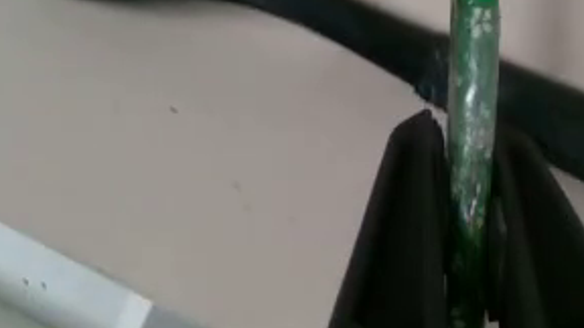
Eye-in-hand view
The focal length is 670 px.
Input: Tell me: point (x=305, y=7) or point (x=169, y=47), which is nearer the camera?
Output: point (x=305, y=7)
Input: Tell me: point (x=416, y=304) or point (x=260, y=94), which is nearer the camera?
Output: point (x=416, y=304)
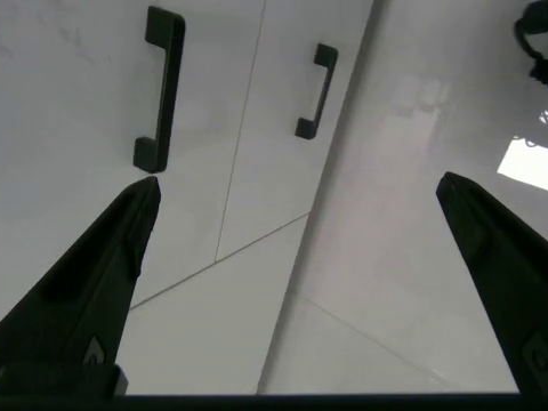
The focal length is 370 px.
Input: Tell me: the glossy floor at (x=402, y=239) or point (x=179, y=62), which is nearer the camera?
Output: point (x=179, y=62)
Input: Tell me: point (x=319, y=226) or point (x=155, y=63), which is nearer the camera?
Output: point (x=155, y=63)
